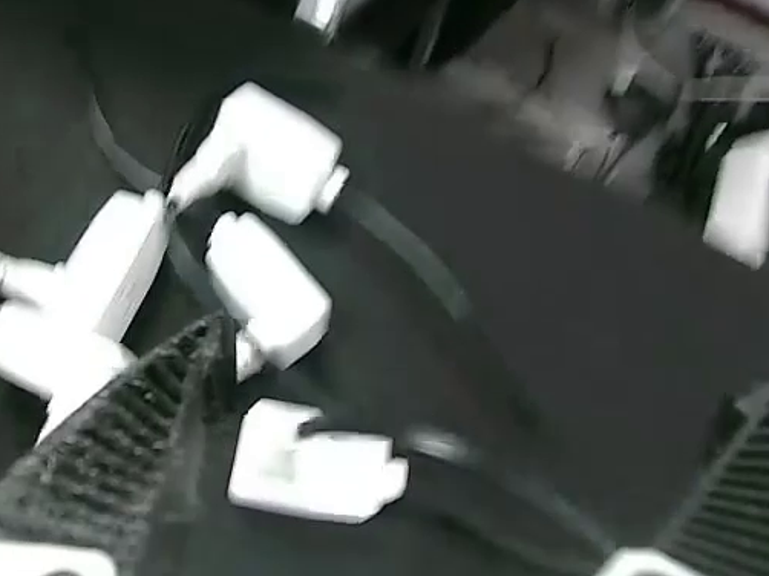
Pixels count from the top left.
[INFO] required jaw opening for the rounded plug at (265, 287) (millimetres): 32
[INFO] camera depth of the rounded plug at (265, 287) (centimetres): 24.3
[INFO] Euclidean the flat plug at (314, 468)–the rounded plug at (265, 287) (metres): 0.063
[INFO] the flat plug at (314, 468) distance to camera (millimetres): 236
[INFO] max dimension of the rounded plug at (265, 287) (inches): 2.3
